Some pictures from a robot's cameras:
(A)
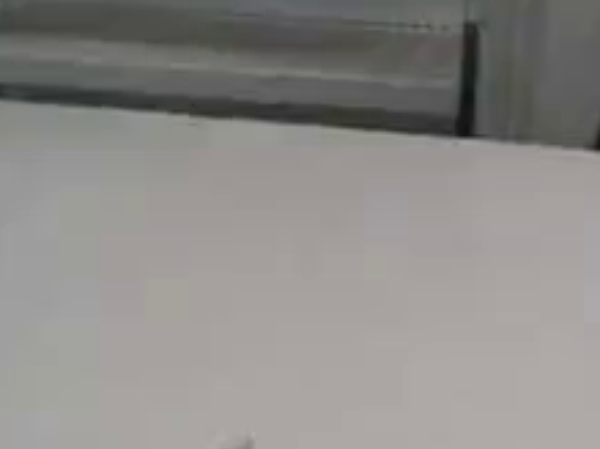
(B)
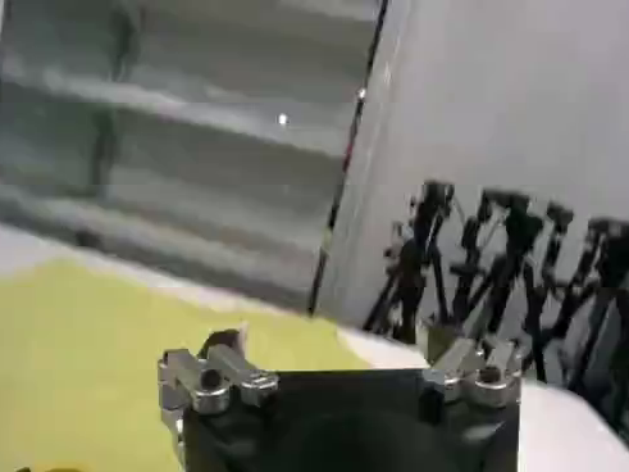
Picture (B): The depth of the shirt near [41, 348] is 33.5 cm.
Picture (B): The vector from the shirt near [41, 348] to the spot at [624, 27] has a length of 144.8 cm.
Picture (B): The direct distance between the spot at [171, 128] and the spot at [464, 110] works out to 84.7 cm.
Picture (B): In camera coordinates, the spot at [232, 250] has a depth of 122.0 cm.
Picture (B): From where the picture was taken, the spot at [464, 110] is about 121.2 cm away.
